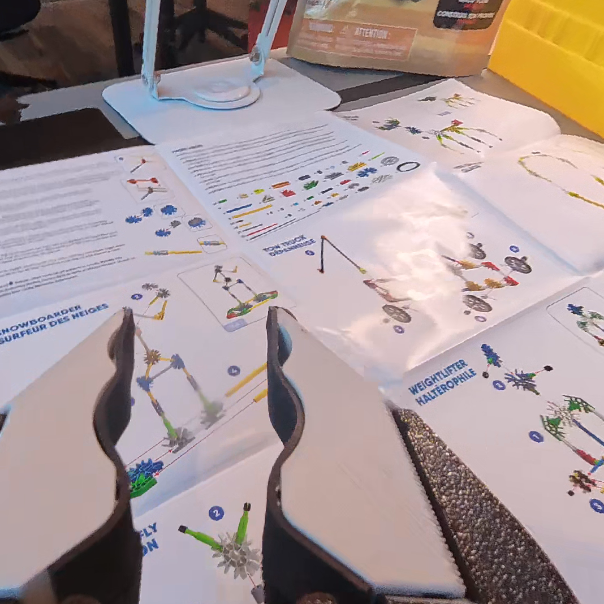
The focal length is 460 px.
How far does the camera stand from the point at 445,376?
274 millimetres

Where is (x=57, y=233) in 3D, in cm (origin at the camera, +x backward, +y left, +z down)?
(-30.2, 17.3, -4.7)

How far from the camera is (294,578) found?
0.07 metres

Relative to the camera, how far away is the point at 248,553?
0.587ft

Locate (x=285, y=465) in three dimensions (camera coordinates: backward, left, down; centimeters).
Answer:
(-8.0, 0.4, 3.0)

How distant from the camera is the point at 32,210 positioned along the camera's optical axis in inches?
12.23

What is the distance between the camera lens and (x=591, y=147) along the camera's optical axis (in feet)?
1.63

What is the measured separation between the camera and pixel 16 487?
0.07 metres

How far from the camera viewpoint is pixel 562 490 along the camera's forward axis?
0.23 m

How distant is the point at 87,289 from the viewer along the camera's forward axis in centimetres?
27.5

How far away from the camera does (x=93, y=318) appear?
0.852ft

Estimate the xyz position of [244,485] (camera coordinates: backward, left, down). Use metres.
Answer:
(-0.202, 0.028, 0.087)
